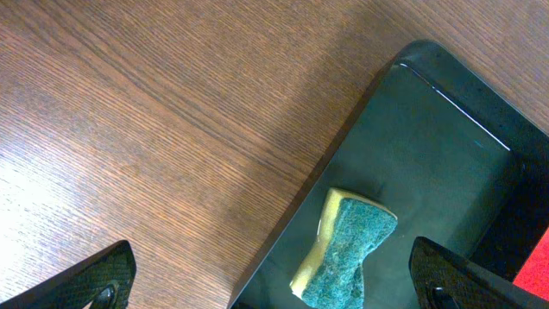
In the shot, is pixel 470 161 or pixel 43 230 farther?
pixel 470 161

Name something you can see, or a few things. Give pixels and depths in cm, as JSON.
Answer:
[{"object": "sponge", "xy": [348, 253], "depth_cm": 21.9}, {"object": "black tray", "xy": [429, 147], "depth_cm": 25.3}]

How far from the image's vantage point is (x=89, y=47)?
0.699ft

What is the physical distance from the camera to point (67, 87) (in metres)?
0.21

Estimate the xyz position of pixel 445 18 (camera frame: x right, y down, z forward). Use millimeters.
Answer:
(155, -123, 250)

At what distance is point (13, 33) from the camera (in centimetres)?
20.6

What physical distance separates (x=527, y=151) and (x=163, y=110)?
1.049 feet

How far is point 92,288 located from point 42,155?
7.60 inches

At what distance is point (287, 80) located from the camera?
0.769 ft

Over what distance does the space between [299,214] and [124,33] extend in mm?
202

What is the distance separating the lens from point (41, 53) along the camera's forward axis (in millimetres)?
209

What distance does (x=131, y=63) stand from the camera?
0.22 m

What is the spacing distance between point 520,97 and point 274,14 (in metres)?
0.24

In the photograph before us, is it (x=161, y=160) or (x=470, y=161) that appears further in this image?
(x=470, y=161)

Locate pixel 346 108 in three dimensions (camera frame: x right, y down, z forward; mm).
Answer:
(62, -40, 242)

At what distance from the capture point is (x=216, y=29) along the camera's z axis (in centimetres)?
22.5

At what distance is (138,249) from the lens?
22.6cm

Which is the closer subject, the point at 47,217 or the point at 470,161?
the point at 47,217
